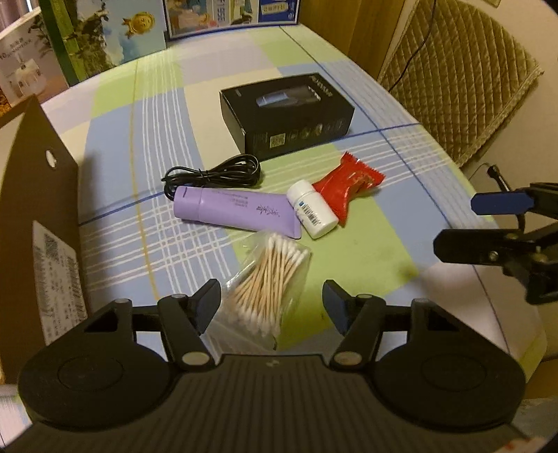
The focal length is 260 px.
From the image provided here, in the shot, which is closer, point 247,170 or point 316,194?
point 316,194

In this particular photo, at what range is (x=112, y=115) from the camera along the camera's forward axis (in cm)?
29.0

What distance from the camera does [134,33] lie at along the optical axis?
31.7cm

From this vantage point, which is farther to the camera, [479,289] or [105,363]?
[479,289]

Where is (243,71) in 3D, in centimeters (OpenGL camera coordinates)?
(-4.3, 22.5, -34.4)

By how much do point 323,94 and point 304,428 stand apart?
28.7cm

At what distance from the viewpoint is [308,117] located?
0.783 feet

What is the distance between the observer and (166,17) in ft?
1.14

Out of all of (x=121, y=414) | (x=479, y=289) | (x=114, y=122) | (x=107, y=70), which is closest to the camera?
(x=121, y=414)

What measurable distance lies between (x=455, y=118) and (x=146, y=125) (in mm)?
754

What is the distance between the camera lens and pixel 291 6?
407mm

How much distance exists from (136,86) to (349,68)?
0.35 metres

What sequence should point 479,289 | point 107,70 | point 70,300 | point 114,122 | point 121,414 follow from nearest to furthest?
point 121,414 → point 70,300 → point 479,289 → point 114,122 → point 107,70

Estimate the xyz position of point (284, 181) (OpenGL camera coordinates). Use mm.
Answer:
(11, 39, -255)

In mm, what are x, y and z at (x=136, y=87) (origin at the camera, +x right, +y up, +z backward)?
(-209, 205, -320)

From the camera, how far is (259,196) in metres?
0.23

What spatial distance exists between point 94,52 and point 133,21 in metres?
0.09

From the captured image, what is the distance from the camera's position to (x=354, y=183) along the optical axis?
0.727 ft

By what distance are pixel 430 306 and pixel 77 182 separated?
0.33 metres

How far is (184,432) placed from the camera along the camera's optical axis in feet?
0.12

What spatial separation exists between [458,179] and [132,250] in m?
0.39

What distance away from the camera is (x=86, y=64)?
31.1cm

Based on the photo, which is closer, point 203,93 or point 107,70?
point 203,93
